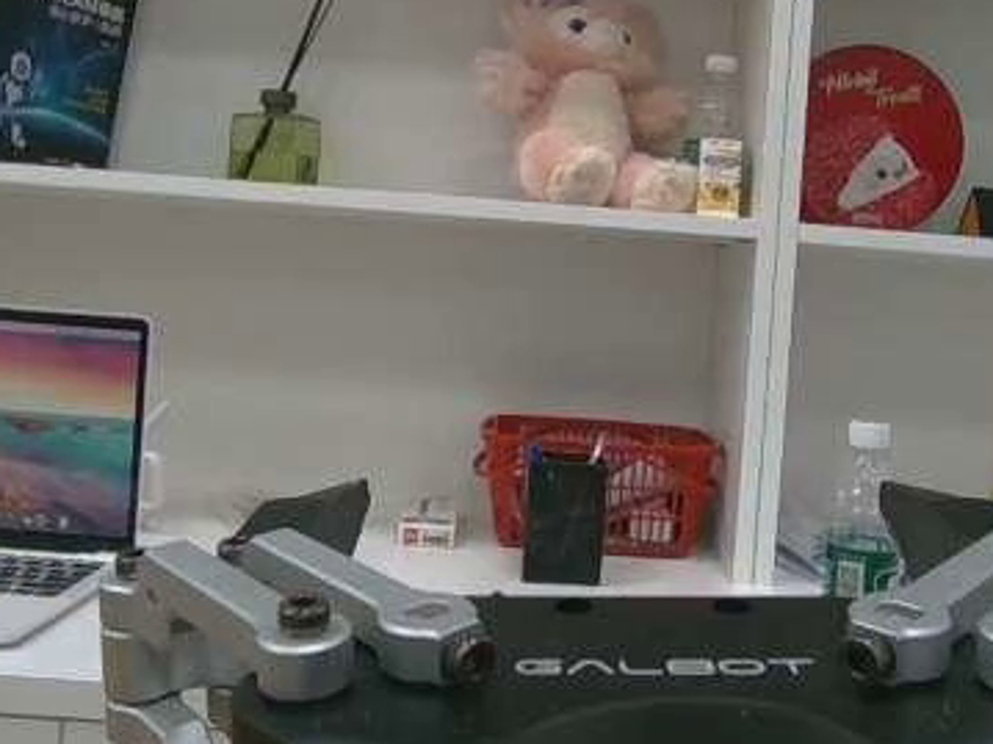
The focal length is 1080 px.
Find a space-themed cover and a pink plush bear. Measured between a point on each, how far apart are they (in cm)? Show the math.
Space-themed cover: pixel (53, 4), depth ≈ 110.8 cm
Pink plush bear: pixel (576, 78), depth ≈ 111.4 cm
Offset in the image plane ≈ 54.4 cm
Depth offset = 111.4 − 110.8 = 0.6 cm
Straight-line distance = √(offset in the image plane² + depth offset²) = √(54.4² + 0.6²) = 54.4 cm
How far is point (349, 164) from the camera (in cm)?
122.2
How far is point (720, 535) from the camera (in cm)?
107.4
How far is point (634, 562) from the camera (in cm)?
104.5
